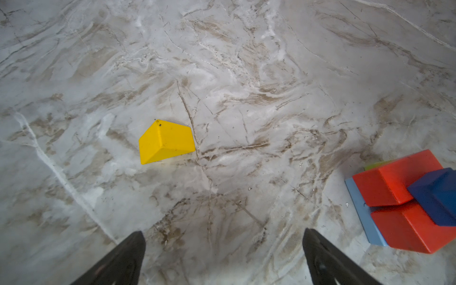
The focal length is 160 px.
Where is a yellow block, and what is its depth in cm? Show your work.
Location: (167, 140)
Endpoints: (139, 145), (191, 131)
Size in pixels = √((191 - 139)² + (145 - 131)²) = 54 px
Real size ≈ 5.6 cm
Distance = focal length · real size / size in pixels = 160 · 5.6 / 54 = 16.6 cm
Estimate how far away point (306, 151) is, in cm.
18.7
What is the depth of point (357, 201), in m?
0.164
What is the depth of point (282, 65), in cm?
23.1
